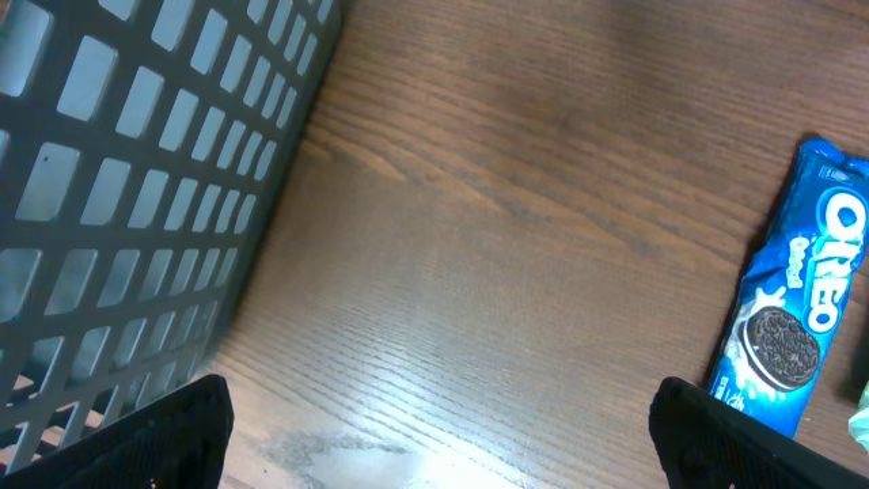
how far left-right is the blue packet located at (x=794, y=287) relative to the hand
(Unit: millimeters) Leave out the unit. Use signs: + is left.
-213

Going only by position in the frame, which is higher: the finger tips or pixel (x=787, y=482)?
the finger tips

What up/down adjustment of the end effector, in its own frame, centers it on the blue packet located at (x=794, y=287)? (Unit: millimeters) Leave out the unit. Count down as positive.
65

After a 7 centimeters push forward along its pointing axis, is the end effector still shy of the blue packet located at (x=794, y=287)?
yes

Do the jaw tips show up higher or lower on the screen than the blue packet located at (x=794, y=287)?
lower

